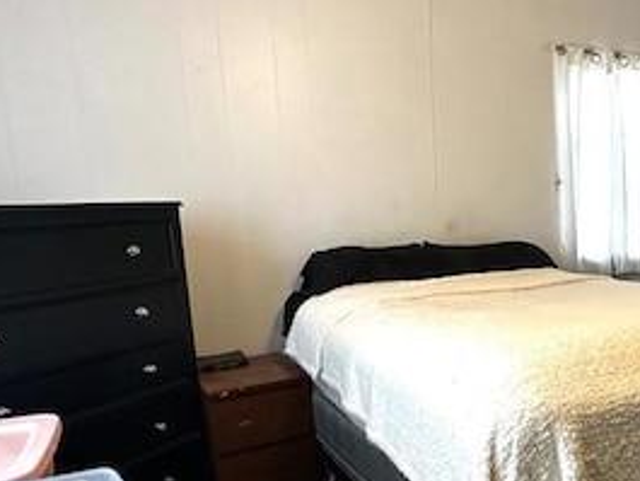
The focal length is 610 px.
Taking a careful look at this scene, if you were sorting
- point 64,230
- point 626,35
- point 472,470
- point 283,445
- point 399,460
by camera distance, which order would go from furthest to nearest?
point 626,35, point 283,445, point 64,230, point 399,460, point 472,470

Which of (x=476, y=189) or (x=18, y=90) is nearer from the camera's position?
(x=18, y=90)

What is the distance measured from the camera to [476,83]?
3.30 m

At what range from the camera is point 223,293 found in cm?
297

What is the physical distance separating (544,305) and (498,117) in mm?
1542

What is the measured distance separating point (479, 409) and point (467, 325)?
52 centimetres

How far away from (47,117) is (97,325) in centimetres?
101

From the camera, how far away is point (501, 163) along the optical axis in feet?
11.0

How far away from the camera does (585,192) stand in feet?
11.5

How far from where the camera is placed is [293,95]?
305 centimetres

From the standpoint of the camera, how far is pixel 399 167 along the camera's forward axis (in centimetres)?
320

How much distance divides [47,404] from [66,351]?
167 mm

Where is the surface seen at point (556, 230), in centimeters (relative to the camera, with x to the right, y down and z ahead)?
(142, -6, 347)

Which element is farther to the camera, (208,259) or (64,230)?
(208,259)

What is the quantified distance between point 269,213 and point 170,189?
1.41ft

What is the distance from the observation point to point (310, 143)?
3070mm

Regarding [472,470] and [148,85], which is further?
[148,85]

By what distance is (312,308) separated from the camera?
262cm

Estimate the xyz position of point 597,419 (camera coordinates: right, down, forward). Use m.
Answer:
(0.61, 0.39, 1.21)

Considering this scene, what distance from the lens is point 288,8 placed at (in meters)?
3.04

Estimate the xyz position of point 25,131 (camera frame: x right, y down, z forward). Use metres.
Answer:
(-1.07, -0.38, 2.74)

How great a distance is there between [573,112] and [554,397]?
2.64m

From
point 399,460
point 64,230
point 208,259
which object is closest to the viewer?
point 399,460
